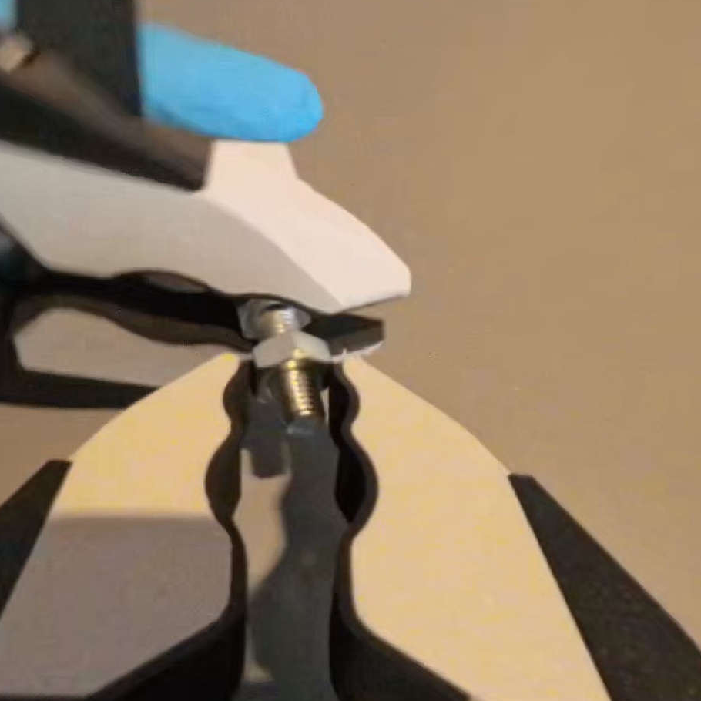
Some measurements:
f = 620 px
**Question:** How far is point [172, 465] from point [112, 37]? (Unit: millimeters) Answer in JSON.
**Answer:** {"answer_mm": 86}

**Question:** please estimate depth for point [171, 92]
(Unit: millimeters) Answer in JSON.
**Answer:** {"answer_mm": 128}

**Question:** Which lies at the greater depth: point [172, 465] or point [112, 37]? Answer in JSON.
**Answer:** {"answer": "point [112, 37]"}

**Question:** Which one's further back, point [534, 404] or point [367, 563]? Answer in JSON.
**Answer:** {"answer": "point [534, 404]"}

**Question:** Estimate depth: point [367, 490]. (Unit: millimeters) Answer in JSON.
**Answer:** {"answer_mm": 91}

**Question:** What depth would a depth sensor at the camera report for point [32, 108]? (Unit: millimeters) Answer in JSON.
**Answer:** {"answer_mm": 101}

